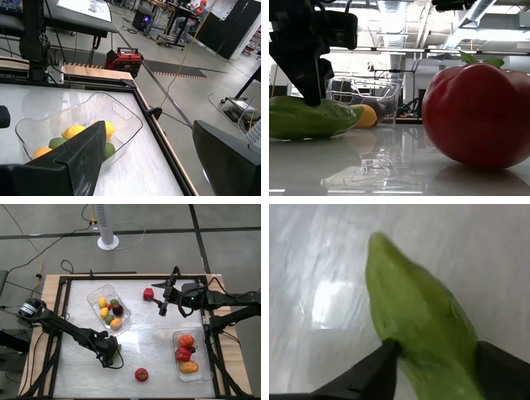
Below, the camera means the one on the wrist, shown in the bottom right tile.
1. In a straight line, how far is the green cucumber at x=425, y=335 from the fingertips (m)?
It's 0.014 m.
